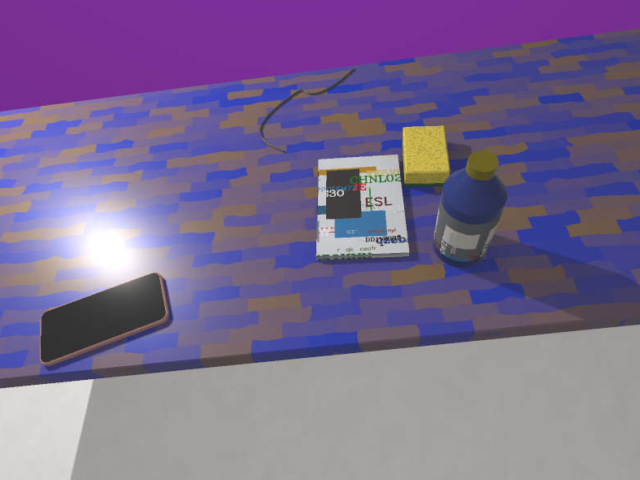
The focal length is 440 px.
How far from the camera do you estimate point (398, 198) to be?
615 mm

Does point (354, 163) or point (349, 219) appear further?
point (354, 163)

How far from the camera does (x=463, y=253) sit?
1.733ft

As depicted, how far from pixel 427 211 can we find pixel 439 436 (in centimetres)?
80.2

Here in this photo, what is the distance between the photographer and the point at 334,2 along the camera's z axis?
33.62 inches

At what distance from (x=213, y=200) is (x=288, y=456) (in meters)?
0.817

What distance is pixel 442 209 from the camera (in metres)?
0.501

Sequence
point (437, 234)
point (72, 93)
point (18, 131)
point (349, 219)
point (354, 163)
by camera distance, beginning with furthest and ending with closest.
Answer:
point (72, 93) > point (18, 131) > point (354, 163) > point (349, 219) > point (437, 234)

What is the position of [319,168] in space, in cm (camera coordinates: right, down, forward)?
(-0.1, -10.9, 66.4)

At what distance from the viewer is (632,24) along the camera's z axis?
932 mm

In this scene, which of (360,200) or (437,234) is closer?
(437,234)

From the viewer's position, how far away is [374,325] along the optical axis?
0.524 metres

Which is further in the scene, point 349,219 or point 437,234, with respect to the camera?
point 349,219

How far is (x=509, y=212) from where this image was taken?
595mm

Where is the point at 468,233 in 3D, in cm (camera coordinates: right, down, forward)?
(16.8, -0.7, 49.5)

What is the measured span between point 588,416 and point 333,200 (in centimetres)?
100.6

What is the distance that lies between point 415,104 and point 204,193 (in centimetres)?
37.7

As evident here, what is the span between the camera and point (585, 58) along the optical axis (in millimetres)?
759

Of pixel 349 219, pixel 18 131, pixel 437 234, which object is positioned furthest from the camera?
pixel 18 131

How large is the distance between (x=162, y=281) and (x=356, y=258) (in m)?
0.259

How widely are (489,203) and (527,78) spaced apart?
1.340ft

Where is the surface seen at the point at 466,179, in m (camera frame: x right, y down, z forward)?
(0.154, -0.064, 0.462)

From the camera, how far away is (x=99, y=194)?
69.6cm
